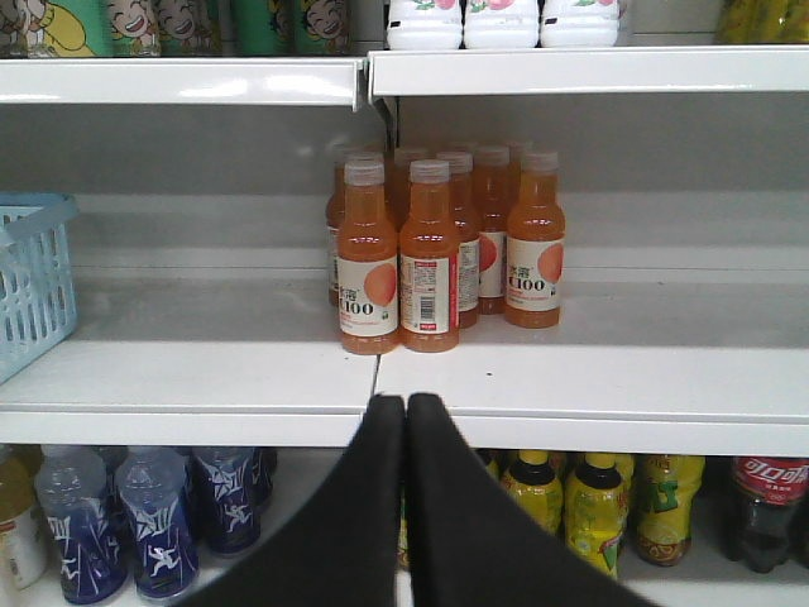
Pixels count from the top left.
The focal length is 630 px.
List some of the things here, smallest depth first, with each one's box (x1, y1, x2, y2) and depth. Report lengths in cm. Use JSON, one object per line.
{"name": "green can", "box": [16, 0, 113, 58], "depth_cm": 48.6}
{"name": "white bottle pack", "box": [540, 0, 619, 47], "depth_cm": 51.2}
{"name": "white bottle pack", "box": [464, 0, 540, 49], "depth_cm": 51.3}
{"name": "white bottle pack", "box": [387, 0, 463, 51], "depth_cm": 51.7}
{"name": "green can", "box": [106, 0, 161, 57], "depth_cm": 55.4}
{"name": "orange juice bottle", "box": [338, 159, 398, 354], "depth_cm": 62.0}
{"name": "orange juice bottle", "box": [399, 161, 460, 353], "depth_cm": 62.3}
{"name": "light blue plastic basket", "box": [0, 192, 77, 383], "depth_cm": 64.0}
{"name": "yellow bottle", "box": [564, 453, 627, 578], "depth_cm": 65.0}
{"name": "orange juice bottle", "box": [389, 147, 429, 230], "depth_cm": 65.2}
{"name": "yellow bottle", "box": [501, 450, 564, 535], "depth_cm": 65.8}
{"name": "orange juice bottle", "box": [437, 152, 480, 329], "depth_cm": 66.5}
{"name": "blue bottle", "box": [35, 445, 128, 604], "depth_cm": 67.4}
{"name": "blue bottle", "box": [115, 446, 198, 601], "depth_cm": 67.5}
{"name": "orange juice bottle", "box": [504, 152, 565, 329], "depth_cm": 67.9}
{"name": "green can", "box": [292, 0, 350, 56], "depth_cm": 70.2}
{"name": "orange juice bottle", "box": [473, 145, 509, 315], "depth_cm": 70.3}
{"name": "dark cola bottle", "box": [724, 457, 809, 573], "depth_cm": 71.2}
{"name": "green can", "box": [233, 0, 291, 56], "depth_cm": 72.4}
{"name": "blue bottle", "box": [193, 446, 260, 556], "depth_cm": 77.8}

